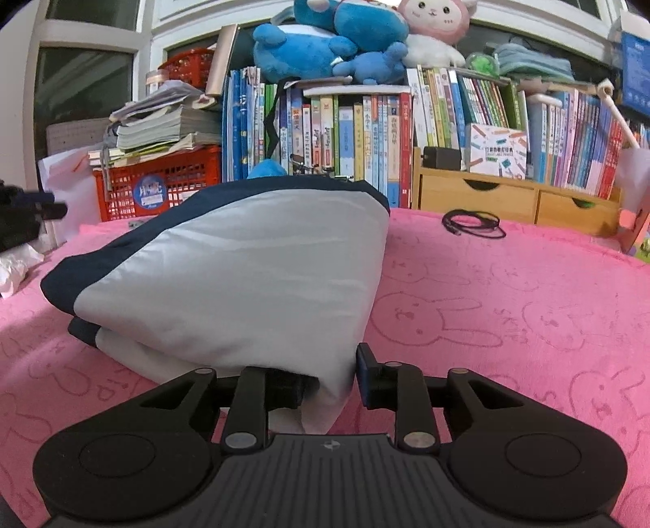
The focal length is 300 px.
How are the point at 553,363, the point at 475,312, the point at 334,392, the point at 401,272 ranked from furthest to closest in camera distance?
the point at 401,272, the point at 475,312, the point at 553,363, the point at 334,392

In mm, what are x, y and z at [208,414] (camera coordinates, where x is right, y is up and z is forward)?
(-34, -37, 73)

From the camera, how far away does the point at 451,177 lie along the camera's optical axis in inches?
18.73

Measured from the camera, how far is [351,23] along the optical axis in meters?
0.40

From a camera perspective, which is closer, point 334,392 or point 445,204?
point 334,392

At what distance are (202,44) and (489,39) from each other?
727 millimetres

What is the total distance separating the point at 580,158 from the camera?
429 mm

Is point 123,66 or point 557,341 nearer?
point 557,341

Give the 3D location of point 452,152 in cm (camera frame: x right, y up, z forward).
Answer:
(21.5, 22.5, 48.2)

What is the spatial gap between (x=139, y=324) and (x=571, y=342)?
28.4cm

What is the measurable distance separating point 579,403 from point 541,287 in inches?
6.61

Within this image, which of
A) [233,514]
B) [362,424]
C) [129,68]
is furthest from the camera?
[129,68]

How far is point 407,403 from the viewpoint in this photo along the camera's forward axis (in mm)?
71

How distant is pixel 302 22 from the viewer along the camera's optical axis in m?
0.44

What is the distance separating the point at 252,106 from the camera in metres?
0.47

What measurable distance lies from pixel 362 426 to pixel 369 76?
1.798 ft

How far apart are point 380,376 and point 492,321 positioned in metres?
0.16

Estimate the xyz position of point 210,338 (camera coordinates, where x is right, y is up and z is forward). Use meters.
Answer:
(-0.048, -0.023, 0.110)

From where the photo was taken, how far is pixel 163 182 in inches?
20.77

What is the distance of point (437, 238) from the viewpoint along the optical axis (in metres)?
0.40

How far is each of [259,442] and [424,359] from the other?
14.5cm

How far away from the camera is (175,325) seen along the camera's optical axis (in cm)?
11.5
